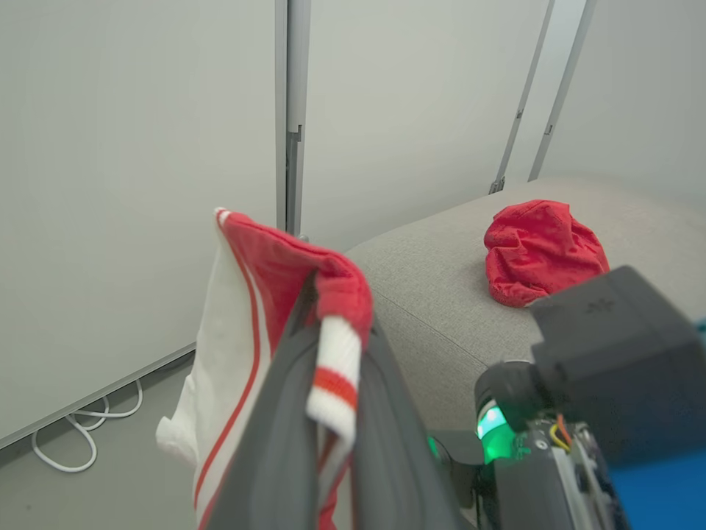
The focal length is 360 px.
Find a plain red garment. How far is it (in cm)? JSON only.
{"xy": [545, 256], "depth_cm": 45.8}
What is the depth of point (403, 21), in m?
0.796
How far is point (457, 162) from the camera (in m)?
1.244
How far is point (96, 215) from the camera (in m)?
0.529
